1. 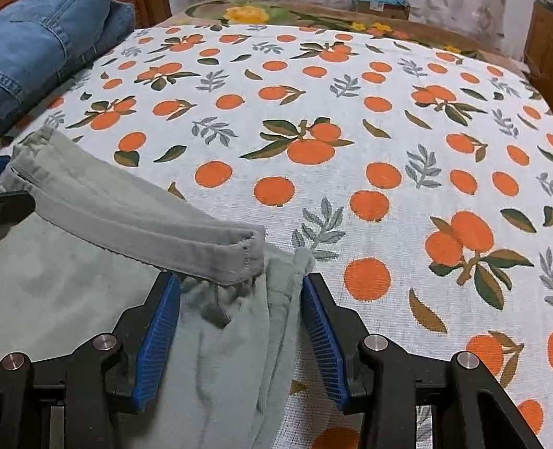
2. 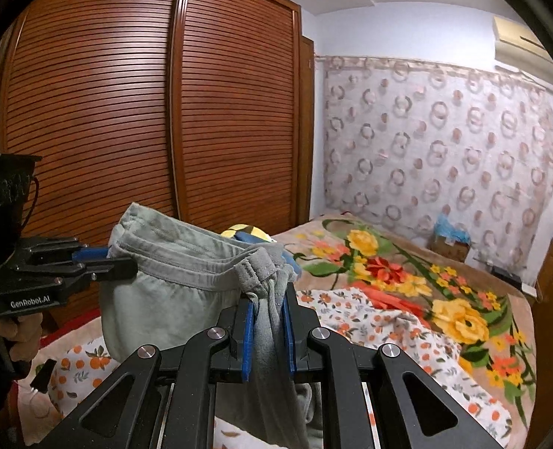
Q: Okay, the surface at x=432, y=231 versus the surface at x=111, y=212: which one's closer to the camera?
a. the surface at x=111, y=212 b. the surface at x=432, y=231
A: a
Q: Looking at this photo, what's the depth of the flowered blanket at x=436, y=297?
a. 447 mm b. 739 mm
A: b
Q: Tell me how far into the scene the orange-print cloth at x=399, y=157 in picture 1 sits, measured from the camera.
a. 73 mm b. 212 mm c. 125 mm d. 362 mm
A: b
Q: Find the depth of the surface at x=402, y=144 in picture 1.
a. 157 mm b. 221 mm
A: b
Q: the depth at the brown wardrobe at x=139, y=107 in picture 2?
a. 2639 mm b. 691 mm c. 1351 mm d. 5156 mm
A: b
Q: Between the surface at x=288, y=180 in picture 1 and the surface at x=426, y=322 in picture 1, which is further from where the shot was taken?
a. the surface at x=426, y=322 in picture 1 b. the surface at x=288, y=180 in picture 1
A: b
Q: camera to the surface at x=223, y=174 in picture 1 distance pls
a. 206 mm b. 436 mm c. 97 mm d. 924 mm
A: a
